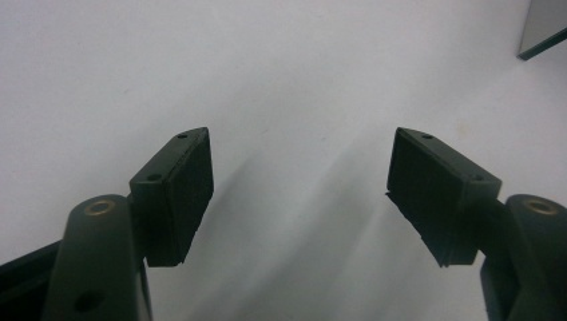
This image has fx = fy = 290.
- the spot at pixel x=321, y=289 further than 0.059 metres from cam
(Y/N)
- Y.
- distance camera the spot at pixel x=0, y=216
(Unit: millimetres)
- Roughly 118 millimetres.
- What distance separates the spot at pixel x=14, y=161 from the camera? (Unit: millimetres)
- Roughly 126 millimetres.
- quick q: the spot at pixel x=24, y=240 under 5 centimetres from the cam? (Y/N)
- N.
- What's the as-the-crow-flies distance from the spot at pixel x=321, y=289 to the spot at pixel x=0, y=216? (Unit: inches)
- Roughly 5.3 inches.
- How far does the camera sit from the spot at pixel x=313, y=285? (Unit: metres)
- Roughly 0.119 metres.
